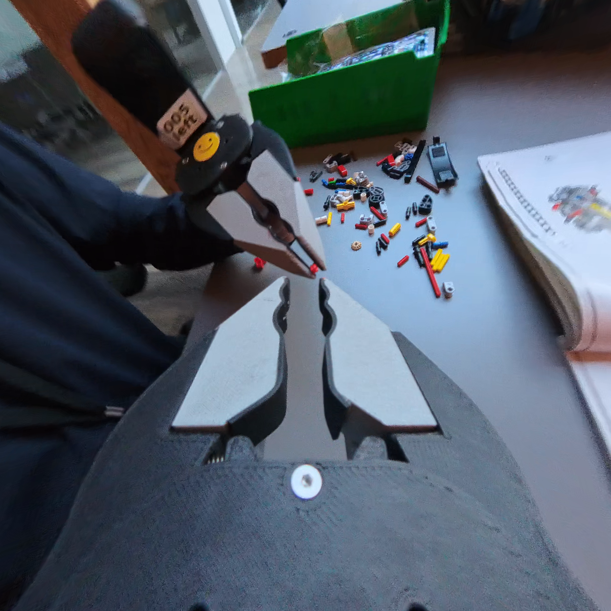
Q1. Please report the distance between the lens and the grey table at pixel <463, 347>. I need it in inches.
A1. 8.8 in

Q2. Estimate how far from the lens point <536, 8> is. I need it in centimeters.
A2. 39.2 cm

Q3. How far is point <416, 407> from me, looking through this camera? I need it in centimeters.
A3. 6.8 cm

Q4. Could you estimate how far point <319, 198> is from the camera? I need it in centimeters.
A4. 38.4 cm

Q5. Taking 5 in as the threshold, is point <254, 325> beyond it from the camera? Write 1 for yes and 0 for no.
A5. 0

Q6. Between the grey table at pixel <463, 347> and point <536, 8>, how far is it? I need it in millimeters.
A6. 561 mm

